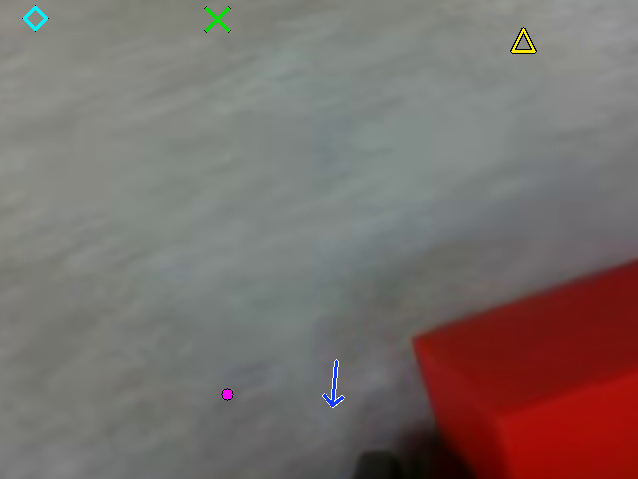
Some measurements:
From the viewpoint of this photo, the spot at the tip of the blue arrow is 120 mm away.
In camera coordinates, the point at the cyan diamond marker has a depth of 111 mm.
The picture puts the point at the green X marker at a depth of 113 mm.
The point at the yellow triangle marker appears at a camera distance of 118 mm.
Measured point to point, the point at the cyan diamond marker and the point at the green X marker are 24 mm apart.
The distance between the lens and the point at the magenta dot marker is 118 mm.
